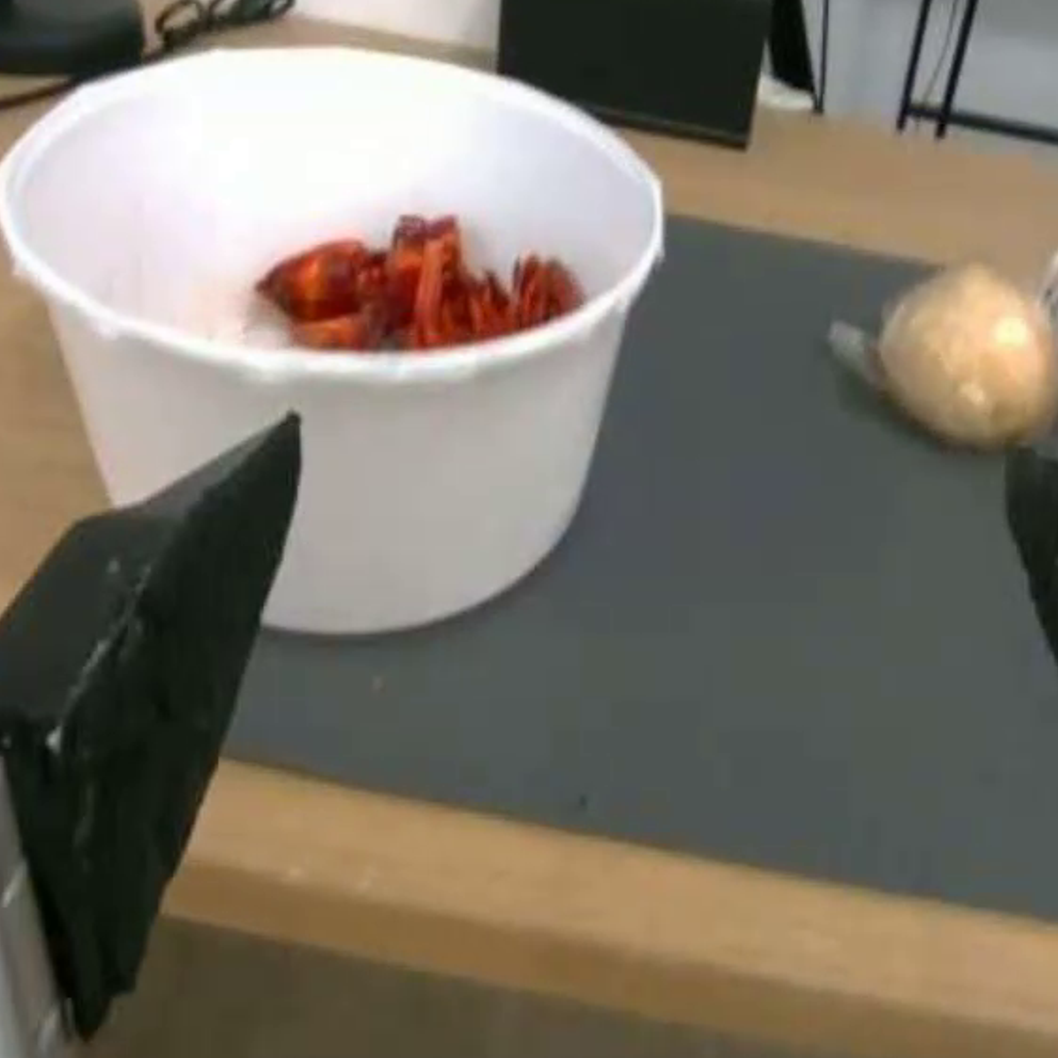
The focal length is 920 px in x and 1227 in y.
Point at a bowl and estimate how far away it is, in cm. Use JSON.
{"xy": [194, 172], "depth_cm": 39.4}
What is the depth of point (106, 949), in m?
0.083
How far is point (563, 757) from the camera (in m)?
0.288
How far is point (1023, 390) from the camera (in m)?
0.418
